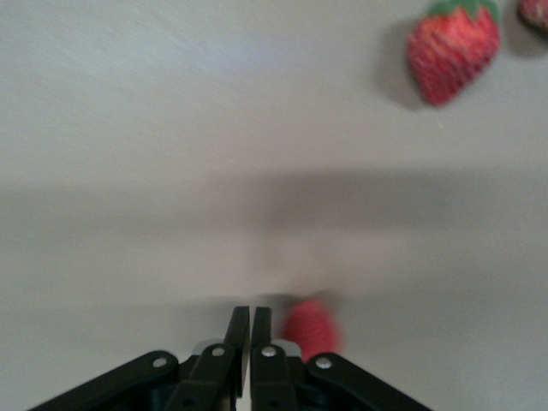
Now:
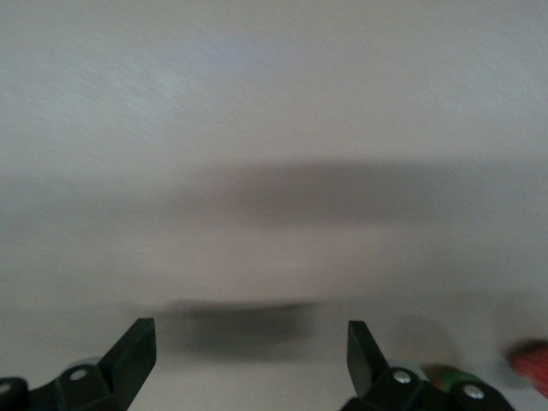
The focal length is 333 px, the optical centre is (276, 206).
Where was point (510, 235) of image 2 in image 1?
out of view
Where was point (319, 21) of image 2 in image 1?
out of view
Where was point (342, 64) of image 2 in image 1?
out of view
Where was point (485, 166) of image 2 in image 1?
out of view
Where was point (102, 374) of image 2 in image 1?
on the gripper
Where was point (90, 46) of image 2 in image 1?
out of view
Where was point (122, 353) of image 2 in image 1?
on the gripper
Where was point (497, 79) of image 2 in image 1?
out of view
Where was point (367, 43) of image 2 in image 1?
out of view
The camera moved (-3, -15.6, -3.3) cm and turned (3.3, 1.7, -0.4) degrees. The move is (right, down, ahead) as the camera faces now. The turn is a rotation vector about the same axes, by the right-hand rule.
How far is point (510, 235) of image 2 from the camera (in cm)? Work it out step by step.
In image 1: out of view, so can't triangulate
Estimated depth ≈ 16.5 cm
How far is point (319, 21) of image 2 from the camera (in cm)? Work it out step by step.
In image 1: out of view, so can't triangulate
Estimated depth ≈ 14.4 cm
